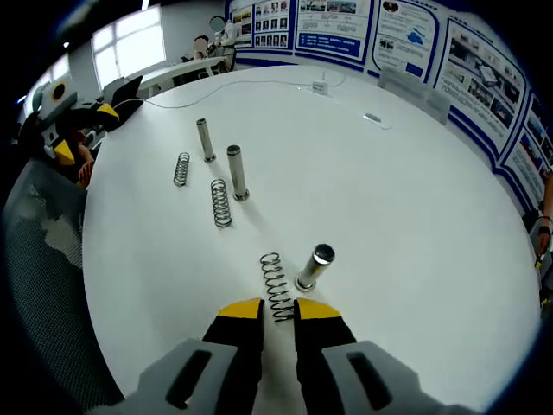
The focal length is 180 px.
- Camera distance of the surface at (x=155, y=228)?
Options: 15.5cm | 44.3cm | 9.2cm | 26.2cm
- 15.5cm
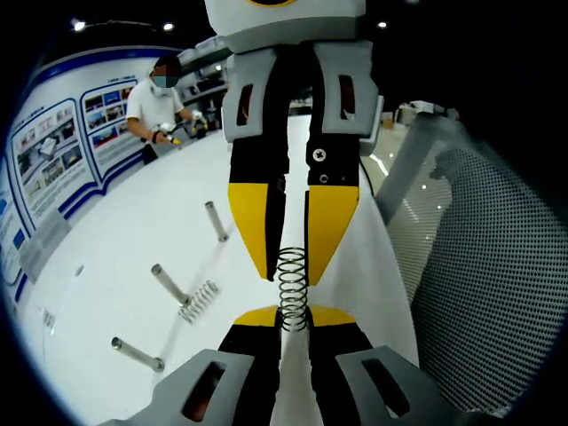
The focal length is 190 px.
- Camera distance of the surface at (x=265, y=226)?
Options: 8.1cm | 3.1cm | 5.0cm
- 8.1cm
